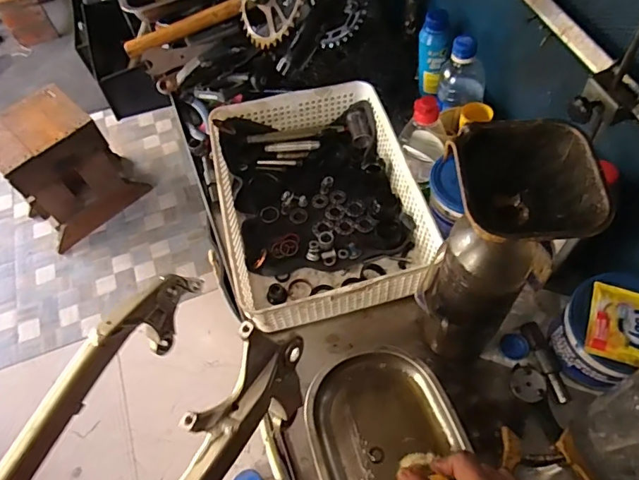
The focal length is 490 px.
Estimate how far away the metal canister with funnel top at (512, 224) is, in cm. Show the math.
Edges: (583, 131), (415, 300)
Physical span ≈ 22.2 cm
Apparent span = √((583 − 415)² + (300 − 131)²) = 238 px
Depth = focal length × physical span / apparent span = 490 × 22.2 / 238 = 45.7 cm
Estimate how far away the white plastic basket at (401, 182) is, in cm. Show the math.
Edges: (301, 91), (347, 314)
Physical span ≈ 31.0 cm
Apparent span = √((347 − 301)² + (314 − 91)²) = 228 px
Depth = focal length × physical span / apparent span = 490 × 31.0 / 228 = 66.6 cm
